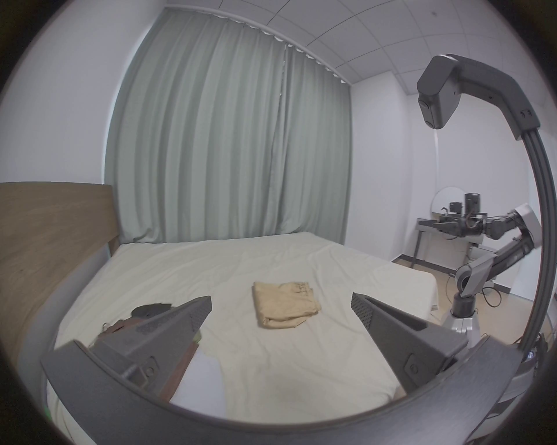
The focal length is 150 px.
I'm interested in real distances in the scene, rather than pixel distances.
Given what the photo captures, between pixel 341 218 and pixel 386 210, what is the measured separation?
2.218 feet

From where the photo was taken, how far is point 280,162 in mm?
1491

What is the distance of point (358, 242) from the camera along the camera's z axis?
2.150 m

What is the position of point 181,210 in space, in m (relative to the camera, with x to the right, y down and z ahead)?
(-0.827, -0.109, 1.145)

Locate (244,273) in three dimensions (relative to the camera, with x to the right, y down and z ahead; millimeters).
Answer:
(-187, 278, 792)

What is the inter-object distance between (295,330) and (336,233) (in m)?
1.973

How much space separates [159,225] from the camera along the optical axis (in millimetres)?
1058

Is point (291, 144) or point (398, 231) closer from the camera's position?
point (291, 144)

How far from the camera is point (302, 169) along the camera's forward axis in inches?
66.09

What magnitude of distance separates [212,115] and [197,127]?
0.192 meters

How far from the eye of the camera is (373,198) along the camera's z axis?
1.935m

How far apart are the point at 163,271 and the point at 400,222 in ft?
8.591

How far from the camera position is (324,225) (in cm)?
205.8

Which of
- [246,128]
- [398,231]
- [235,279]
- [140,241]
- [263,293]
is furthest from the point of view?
[398,231]

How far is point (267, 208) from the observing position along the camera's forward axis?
1.560 metres

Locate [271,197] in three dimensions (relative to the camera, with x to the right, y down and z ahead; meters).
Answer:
(-0.072, -0.263, 1.549)

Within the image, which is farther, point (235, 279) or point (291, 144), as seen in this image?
point (291, 144)

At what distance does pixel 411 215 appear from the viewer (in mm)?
1910

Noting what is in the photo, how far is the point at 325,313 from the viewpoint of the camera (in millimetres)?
525

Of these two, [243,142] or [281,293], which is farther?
[243,142]

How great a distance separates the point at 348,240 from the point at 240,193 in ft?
5.986

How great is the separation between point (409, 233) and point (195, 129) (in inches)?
121.69

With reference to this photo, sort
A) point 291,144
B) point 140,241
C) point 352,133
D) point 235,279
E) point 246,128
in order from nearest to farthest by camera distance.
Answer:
point 235,279 → point 140,241 → point 246,128 → point 291,144 → point 352,133
